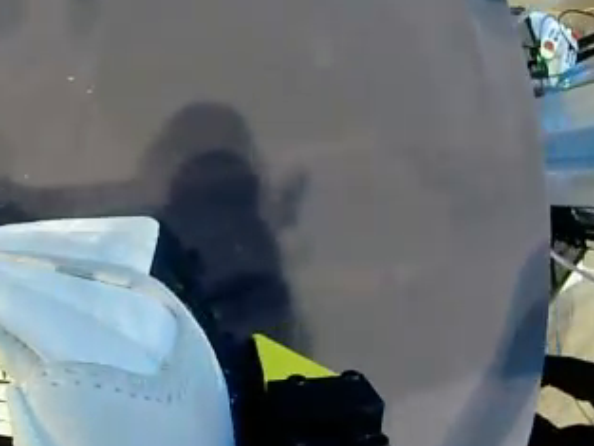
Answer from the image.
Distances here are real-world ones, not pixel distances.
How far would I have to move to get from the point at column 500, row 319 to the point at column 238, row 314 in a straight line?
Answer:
They're about 27.4 cm apart.
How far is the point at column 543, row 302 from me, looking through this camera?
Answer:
It's 39.6 cm away.
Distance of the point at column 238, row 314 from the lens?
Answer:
It's roughly 32.0 cm from the lens.
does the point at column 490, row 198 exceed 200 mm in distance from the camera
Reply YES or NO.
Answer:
YES
